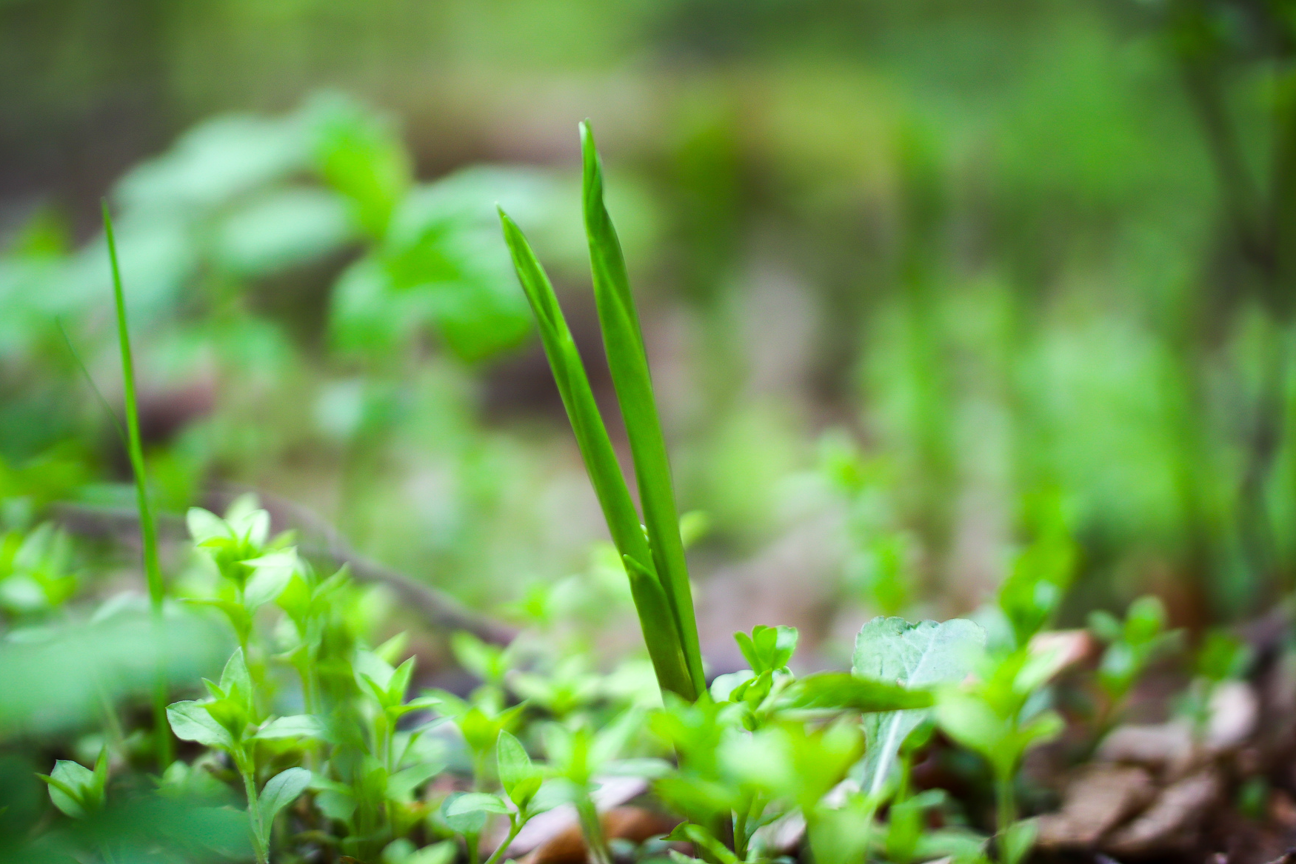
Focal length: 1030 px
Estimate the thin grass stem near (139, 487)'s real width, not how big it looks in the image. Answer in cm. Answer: Somewhere near 0.3 cm.
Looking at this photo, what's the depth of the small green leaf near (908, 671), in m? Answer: It's about 0.214 m away.
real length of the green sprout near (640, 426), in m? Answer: Around 0.119 m, longest side.
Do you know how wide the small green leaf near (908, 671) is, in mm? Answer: Looks like 22 mm.
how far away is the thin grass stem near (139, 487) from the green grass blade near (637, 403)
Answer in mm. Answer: Approximately 110 mm.
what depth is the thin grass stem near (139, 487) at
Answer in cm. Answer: It's roughly 22.4 cm from the lens.
